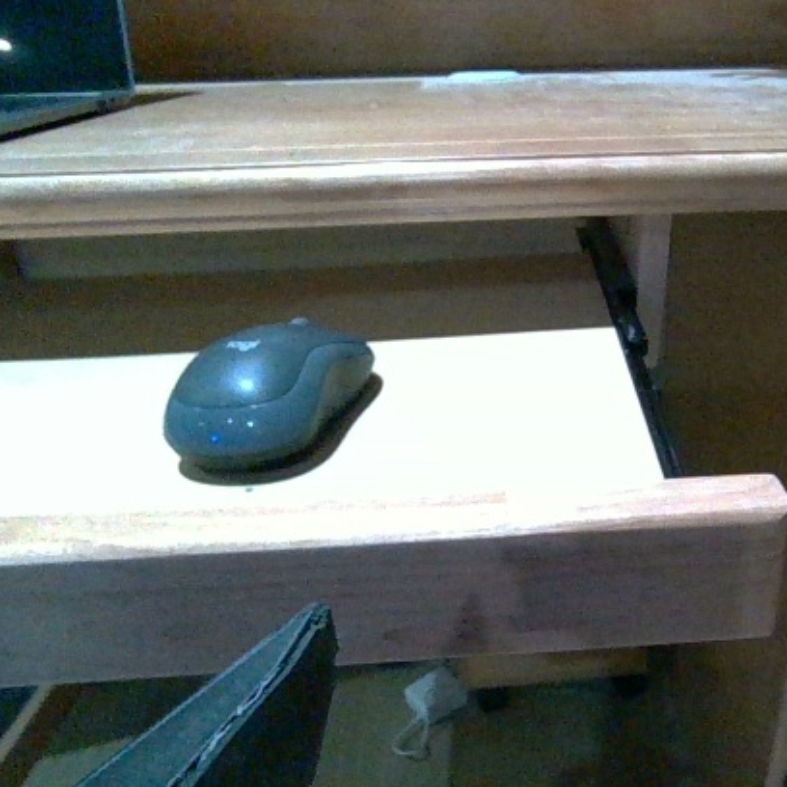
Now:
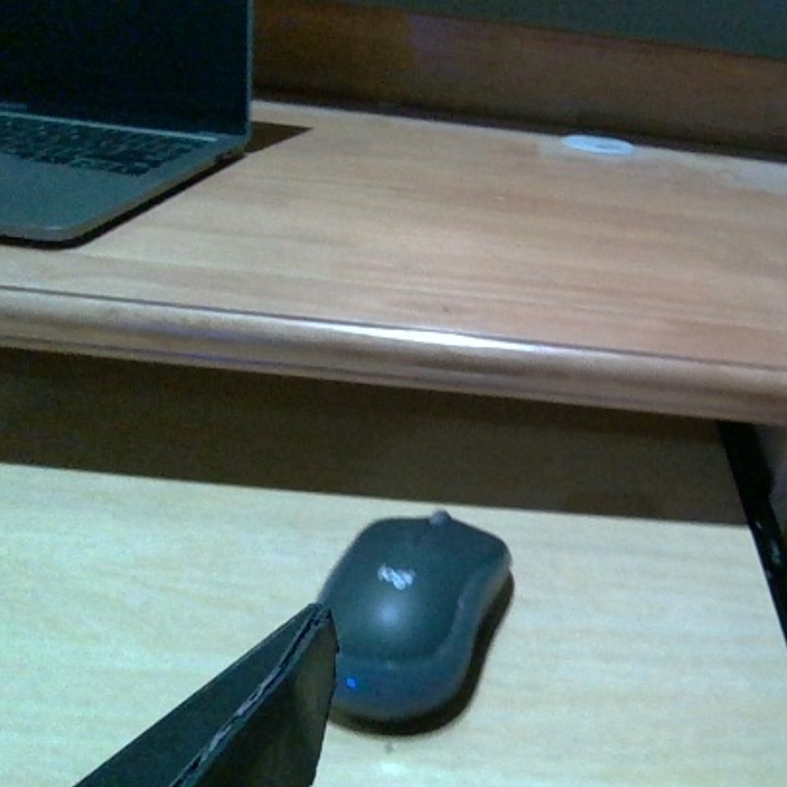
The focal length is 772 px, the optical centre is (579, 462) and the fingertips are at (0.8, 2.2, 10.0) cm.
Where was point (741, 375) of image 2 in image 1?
[567, 164]
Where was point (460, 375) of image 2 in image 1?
[308, 206]
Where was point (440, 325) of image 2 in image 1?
[287, 161]
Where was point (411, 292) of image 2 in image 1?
[265, 150]
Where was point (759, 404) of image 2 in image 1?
[591, 193]
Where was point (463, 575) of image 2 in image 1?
[312, 346]
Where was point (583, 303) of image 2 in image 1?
[428, 143]
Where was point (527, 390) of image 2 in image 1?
[374, 213]
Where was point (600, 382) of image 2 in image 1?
[439, 192]
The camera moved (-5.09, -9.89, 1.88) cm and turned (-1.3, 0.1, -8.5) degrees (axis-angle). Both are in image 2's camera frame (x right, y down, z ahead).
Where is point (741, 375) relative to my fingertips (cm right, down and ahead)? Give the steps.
Same point in image 1: (567, 164)
Lens distortion: small
Without the rotation = (567, 164) rotated by (1.3, -0.1, 8.5) degrees = (611, 145)
Parallax in y = 145 − 375 = -230 px
Pixels from centre = 145 − 462 = -317 px
Depth = (focal length × move down − pixels from centre × move ahead) / parallax = (772 × (-9.89) − (-317) × 1.88) / (-230) = (-7635.08 − (-595.96)) / (-230) = -7039.12 / (-230) = 30.6 cm
Right of the camera = (x − centre x) × depth / focal length = (741 − 579) × 30.6 / 772 = 6.4 cm
Down from the camera = (y − centre y) × depth / focal length = (375 − 462) × 30.6 / 772 = -3.4 cm
Offset = (right, down, depth) − fingertips = (6.4, -3.4, 30.6) − (0.8, 2.2, 10.0) = (5.6, -5.6, 20.6) cm
Between the fingers? no
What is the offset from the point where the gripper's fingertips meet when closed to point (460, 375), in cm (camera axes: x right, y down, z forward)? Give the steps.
Same point in image 1: (308, 206)
Lens distortion: small
Without the rotation = (308, 206) rotated by (1.3, -0.1, 8.5) degrees = (347, 148)
Parallax in y = 148 − 375 = -227 px
Pixels from centre = 148 − 462 = -314 px
Depth = (focal length × move down − pixels from centre × move ahead) / parallax = (772 × (-9.89) − (-314) × 1.88) / (-227) = (-7635.08 − (-590.32)) / (-227) = -7044.76 / (-227) = 31.0 cm
Right of the camera = (x − centre x) × depth / focal length = (460 − 579) × 31.0 / 772 = -4.8 cm
Down from the camera = (y − centre y) × depth / focal length = (375 − 462) × 31.0 / 772 = -3.5 cm
Offset = (right, down, depth) − fingertips = (-4.8, -3.5, 31.0) − (0.8, 2.2, 10.0) = (-5.6, -5.7, 21.0) cm
Between the fingers? no
